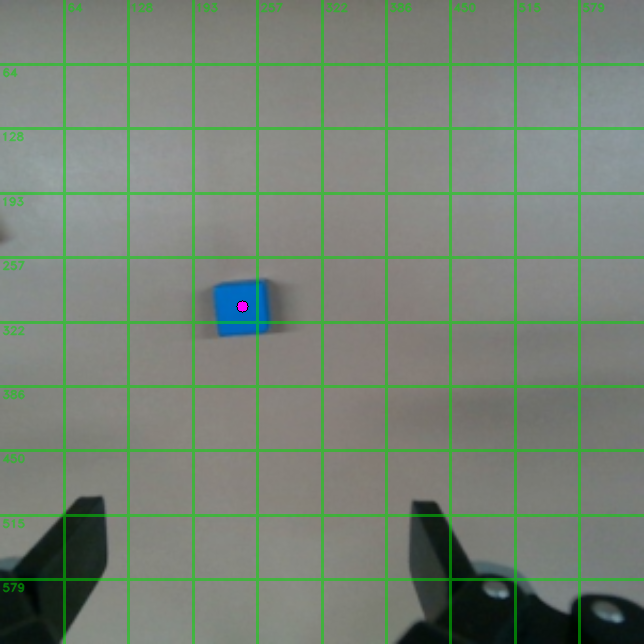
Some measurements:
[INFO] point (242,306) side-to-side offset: 4cm to the left
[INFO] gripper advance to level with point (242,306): 34cm
